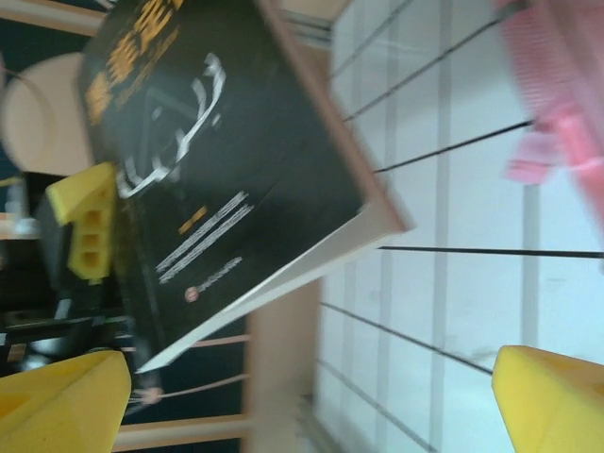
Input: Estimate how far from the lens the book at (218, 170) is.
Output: 153mm
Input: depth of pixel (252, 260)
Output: 139mm
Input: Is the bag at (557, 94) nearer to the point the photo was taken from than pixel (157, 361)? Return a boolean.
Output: false
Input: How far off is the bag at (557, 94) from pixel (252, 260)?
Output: 194mm
